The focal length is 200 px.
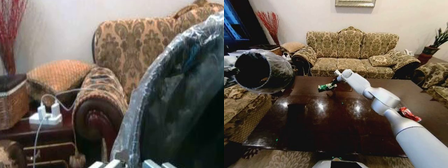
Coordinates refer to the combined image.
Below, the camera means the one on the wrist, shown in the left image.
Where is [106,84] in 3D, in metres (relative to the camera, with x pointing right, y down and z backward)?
(-0.037, 0.002, -1.360)

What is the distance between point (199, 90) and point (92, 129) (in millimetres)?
997

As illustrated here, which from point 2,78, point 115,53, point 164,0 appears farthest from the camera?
point 164,0

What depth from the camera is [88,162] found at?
128.8cm

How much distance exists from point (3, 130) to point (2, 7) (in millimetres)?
958

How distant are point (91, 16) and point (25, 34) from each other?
66.1 cm

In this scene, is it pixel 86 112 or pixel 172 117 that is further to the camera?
pixel 86 112

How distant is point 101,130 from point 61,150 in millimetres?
325

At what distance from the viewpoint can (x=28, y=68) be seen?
205.0cm

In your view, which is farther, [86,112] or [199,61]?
[86,112]

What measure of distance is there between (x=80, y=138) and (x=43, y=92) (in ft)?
1.727

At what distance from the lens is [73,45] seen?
2028mm

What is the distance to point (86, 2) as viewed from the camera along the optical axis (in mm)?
1966

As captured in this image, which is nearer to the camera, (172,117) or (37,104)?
(172,117)

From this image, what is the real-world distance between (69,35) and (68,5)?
0.215 m

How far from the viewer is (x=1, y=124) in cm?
131.6

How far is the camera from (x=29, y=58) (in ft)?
6.686

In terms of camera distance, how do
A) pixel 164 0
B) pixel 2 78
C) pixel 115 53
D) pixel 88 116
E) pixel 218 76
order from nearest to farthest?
pixel 218 76
pixel 88 116
pixel 2 78
pixel 115 53
pixel 164 0

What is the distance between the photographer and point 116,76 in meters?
1.735

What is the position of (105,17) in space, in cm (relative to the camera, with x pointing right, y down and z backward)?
(-6.0, -48.7, -198.7)

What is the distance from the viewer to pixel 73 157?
127.0 cm

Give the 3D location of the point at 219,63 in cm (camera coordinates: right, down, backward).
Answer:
(13.0, -1.8, -23.8)

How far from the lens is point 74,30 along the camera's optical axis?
2.006 metres
